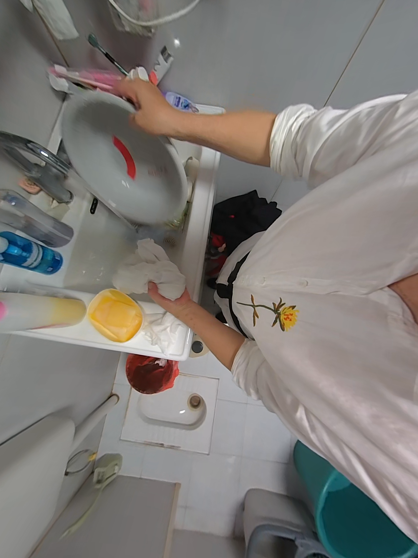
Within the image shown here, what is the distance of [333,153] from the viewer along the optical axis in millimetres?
240

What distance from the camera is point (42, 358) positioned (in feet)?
3.46

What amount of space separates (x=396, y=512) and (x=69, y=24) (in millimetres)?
867

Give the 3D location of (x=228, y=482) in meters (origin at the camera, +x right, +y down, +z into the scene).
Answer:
(0.132, 1.349, 1.211)

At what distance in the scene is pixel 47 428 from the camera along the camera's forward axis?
2.142ft

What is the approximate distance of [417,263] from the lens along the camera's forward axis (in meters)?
0.14

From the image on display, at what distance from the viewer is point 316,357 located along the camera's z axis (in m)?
0.20

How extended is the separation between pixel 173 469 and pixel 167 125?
177.3 centimetres

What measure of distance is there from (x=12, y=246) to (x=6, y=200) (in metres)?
0.09

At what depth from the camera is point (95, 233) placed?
0.58 meters

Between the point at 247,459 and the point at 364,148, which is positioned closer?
the point at 364,148

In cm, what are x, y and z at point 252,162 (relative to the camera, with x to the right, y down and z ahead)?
(8.3, -22.3, 34.9)

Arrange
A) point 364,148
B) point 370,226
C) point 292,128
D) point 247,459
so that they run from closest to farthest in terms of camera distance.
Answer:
point 370,226 < point 364,148 < point 292,128 < point 247,459

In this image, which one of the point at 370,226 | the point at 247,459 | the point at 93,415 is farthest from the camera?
the point at 247,459

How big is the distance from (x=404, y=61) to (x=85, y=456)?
1.80 metres

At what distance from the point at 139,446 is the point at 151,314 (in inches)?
51.02

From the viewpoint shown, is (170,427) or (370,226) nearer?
(370,226)

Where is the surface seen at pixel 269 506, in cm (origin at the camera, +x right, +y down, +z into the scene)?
(34.3, 128.8, 103.3)

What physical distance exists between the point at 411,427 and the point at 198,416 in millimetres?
1475

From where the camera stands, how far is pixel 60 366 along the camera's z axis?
1.09 meters

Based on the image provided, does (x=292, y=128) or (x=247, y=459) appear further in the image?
(x=247, y=459)

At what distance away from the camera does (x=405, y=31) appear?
39.5 cm

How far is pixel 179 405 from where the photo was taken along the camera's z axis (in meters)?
1.35
